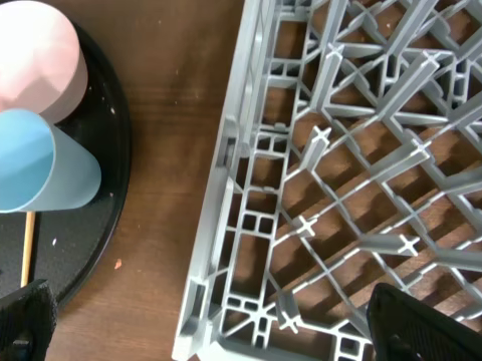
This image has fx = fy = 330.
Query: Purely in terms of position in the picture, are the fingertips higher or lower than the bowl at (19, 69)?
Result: The fingertips are lower in the picture.
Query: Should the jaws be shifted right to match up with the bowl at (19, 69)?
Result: No.
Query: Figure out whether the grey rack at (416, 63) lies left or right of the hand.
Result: Right, judging by the image.
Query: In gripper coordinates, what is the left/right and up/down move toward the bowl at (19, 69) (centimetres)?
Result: Move the gripper 19.7 centimetres left and 3.6 centimetres up.
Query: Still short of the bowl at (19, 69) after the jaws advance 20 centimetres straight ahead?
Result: Yes.
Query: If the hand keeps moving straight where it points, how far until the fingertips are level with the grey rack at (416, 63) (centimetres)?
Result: 13.0 centimetres forward.
